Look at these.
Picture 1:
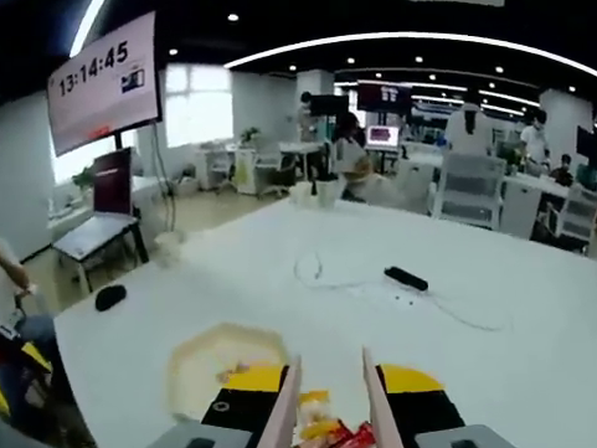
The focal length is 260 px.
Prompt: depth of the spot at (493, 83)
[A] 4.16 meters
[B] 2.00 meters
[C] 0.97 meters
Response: [A]

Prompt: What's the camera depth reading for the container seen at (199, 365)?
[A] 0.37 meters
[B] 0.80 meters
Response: [A]

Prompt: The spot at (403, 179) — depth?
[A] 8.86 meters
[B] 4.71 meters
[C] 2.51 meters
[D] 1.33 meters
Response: [C]

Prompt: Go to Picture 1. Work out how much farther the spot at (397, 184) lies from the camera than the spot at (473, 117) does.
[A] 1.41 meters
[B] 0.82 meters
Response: [B]

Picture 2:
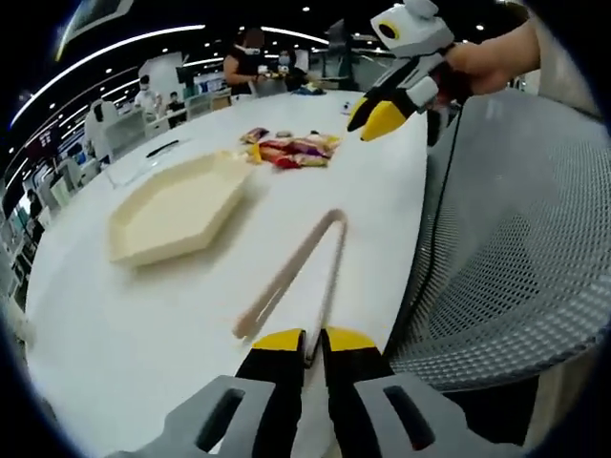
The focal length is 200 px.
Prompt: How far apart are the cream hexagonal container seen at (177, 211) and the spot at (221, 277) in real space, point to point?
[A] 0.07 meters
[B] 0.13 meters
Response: [B]

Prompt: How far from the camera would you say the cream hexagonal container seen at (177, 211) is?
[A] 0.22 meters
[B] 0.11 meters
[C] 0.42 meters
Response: [A]

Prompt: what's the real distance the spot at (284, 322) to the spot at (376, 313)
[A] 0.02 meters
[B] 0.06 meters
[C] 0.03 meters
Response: [B]

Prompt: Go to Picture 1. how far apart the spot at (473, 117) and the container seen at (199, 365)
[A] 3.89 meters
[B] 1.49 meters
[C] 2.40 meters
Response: [C]

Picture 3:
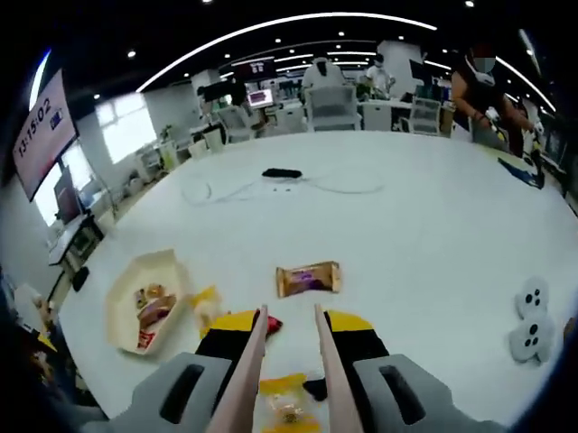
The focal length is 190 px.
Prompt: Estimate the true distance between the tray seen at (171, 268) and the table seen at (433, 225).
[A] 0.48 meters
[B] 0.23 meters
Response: [A]

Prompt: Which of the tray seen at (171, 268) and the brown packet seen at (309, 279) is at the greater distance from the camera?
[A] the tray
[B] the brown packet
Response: [A]

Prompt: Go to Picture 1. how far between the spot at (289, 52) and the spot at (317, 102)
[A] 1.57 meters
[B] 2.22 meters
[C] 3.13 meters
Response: [B]

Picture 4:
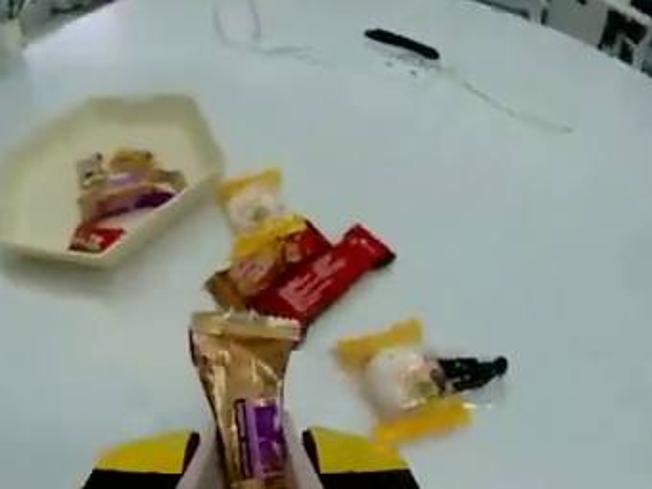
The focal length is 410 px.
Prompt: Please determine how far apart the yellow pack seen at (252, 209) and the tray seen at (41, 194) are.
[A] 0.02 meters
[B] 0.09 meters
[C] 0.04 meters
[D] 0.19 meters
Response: [D]

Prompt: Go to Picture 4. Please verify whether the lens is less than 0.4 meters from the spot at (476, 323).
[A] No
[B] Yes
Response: [B]

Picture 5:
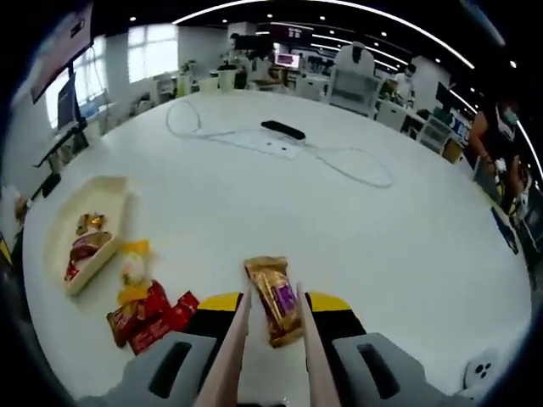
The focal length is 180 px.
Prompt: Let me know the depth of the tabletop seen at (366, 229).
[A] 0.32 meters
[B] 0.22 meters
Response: [B]

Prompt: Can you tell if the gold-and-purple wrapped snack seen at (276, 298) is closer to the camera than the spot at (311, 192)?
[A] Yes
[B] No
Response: [A]

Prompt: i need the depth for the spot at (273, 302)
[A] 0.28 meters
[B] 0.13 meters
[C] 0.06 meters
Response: [B]

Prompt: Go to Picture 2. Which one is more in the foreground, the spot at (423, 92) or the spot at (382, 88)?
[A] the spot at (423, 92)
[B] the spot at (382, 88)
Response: [A]

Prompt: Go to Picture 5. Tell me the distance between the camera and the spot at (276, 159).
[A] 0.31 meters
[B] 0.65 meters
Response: [A]

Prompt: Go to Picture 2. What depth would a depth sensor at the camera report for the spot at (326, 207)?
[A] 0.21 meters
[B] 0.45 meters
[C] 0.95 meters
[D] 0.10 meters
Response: [A]

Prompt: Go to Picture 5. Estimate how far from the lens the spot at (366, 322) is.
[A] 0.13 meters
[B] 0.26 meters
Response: [A]

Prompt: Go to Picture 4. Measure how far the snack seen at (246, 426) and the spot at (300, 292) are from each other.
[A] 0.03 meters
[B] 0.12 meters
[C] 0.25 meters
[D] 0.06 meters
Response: [B]

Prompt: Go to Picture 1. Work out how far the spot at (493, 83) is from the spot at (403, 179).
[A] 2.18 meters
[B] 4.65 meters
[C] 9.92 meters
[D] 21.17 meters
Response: [B]

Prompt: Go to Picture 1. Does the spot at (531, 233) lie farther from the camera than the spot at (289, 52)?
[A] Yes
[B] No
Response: [B]

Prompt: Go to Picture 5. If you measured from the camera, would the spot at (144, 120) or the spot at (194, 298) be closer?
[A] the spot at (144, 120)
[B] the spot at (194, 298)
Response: [B]

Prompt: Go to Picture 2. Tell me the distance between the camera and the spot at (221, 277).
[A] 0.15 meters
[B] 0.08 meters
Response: [A]

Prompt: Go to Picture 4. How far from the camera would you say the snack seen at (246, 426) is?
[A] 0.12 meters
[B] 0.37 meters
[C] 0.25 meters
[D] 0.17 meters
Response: [A]

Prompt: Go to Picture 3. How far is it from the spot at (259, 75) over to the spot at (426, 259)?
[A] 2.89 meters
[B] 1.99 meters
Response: [A]

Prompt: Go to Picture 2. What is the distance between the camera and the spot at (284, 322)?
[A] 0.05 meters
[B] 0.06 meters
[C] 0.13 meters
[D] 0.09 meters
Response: [C]

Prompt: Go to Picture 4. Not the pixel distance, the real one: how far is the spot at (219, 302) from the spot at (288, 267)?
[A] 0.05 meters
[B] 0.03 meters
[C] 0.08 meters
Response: [A]

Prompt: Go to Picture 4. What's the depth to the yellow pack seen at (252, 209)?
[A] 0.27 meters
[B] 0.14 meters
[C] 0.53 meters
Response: [A]

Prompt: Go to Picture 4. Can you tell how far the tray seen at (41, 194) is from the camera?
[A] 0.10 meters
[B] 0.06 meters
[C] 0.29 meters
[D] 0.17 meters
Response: [C]

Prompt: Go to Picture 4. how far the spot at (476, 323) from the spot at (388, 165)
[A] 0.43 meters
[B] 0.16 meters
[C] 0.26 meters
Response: [B]

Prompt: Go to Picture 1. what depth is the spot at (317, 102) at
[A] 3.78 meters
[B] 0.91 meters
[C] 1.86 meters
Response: [A]

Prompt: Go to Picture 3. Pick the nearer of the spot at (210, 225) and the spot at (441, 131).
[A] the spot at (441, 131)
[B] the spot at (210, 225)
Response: [B]

